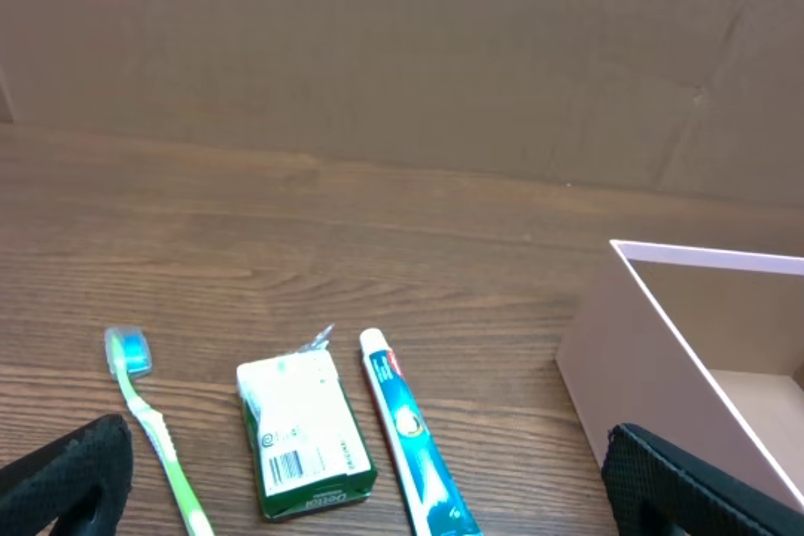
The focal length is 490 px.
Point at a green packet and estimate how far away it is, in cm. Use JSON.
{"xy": [316, 471], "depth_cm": 23.0}
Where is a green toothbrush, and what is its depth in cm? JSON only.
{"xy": [127, 349], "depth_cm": 30.2}
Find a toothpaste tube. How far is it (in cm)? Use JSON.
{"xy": [416, 459], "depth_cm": 25.6}
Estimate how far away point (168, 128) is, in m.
0.578
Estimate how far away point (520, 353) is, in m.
0.352
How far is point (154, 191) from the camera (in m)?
0.486
